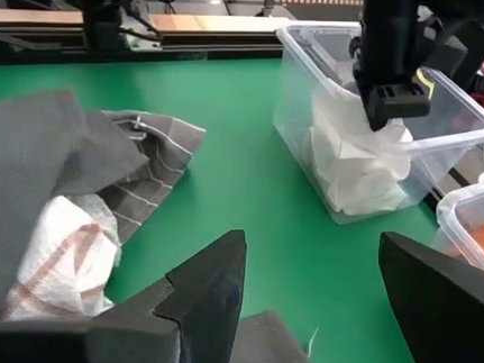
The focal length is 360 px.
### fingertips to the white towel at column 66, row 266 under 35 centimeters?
yes

